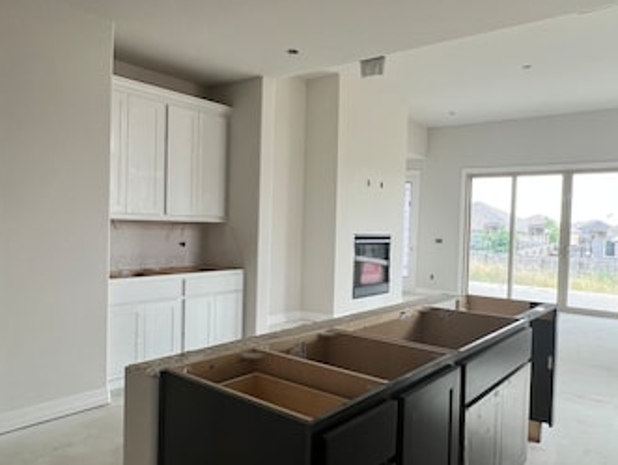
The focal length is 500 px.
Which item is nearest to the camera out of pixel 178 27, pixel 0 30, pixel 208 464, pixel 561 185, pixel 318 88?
pixel 208 464

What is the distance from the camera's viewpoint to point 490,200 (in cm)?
799

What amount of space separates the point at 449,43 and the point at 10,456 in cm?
456

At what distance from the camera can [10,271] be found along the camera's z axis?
304 centimetres

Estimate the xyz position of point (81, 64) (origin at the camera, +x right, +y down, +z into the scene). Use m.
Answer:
(-1.45, -1.08, 3.32)

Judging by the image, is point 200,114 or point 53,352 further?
point 200,114

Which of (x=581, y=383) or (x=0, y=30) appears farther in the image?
(x=581, y=383)

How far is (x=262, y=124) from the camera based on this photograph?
15.3ft

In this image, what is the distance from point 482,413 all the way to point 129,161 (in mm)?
3225

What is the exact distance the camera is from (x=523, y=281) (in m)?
7.63

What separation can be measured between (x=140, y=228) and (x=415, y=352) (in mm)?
3302

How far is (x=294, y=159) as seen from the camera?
5.83 metres

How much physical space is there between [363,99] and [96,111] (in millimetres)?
3420

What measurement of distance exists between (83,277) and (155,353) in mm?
989

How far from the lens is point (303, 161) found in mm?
5897

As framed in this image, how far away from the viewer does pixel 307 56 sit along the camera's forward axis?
13.4ft

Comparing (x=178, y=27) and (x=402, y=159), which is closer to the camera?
(x=178, y=27)

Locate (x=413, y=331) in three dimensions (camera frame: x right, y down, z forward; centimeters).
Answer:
(57, 54, 264)

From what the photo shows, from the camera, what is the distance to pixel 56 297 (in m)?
3.26

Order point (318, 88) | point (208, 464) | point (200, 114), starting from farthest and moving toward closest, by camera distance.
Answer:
point (318, 88)
point (200, 114)
point (208, 464)

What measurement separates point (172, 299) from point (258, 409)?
307 cm

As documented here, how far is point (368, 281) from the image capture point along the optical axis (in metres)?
6.18

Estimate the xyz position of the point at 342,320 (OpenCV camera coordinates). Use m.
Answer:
(0.16, 0.41, 2.28)
